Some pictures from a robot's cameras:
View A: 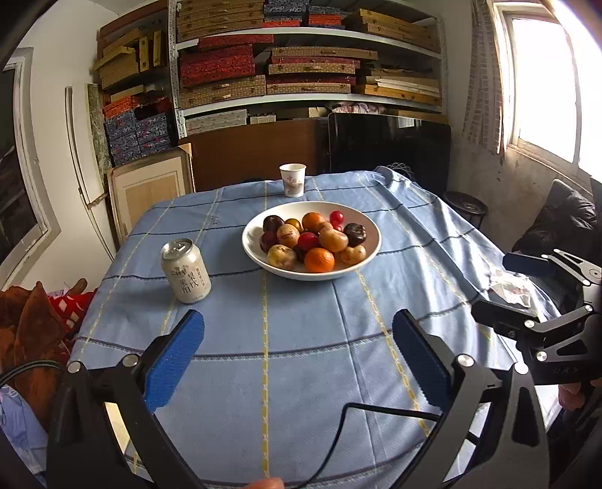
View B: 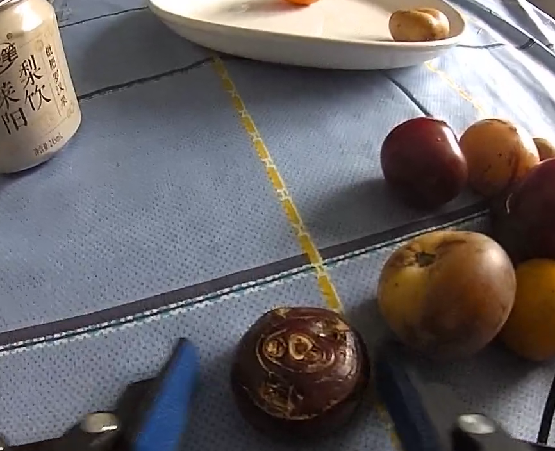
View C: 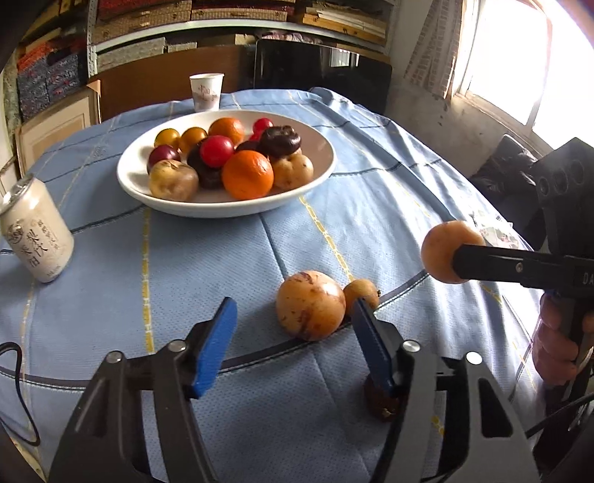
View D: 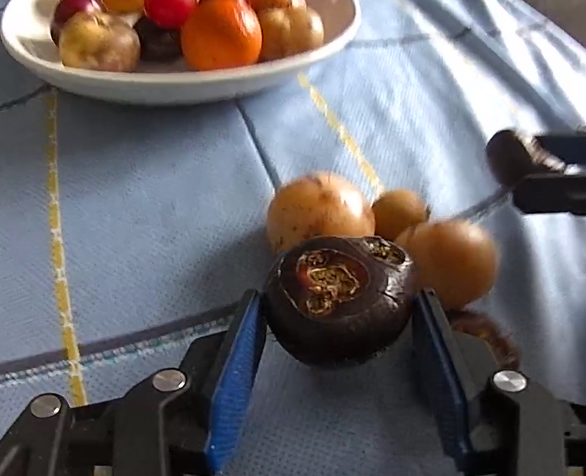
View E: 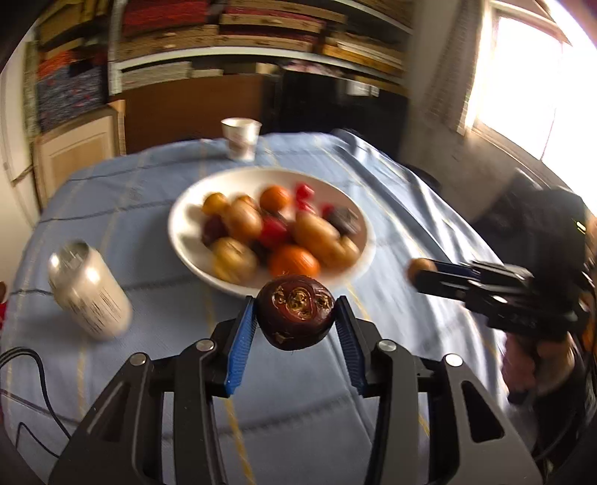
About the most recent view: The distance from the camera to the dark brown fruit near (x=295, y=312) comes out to 11.0 cm.
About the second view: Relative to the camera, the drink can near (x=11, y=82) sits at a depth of 14.3 cm.
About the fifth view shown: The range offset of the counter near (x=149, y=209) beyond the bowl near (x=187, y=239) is 6.1 cm.
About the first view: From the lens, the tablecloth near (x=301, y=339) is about 28.6 cm away.
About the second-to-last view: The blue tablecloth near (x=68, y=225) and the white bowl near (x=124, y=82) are 7.1 cm apart.
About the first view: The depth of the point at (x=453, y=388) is 5.3 cm.
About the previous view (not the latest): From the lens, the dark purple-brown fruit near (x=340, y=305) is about 11.0 cm away.
